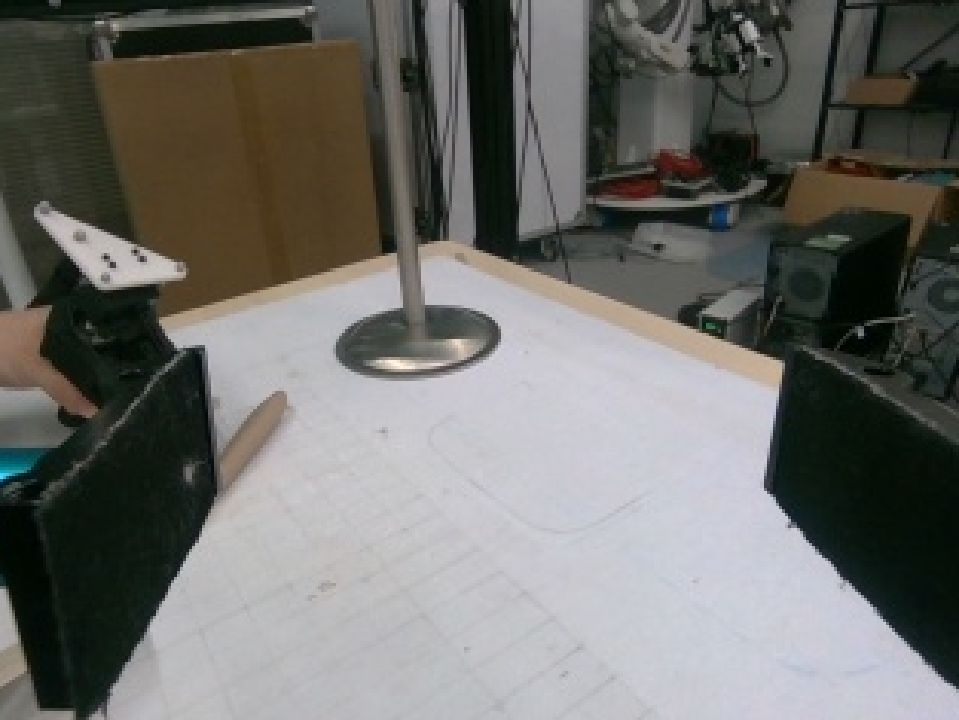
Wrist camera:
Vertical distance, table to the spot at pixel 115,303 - 12.1cm
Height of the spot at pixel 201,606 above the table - 0.0cm
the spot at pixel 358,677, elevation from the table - 0.0cm
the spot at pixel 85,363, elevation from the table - 8.7cm
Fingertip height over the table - 20.0cm
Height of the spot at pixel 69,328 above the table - 10.5cm
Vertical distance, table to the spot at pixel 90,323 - 10.7cm
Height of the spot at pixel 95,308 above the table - 11.9cm
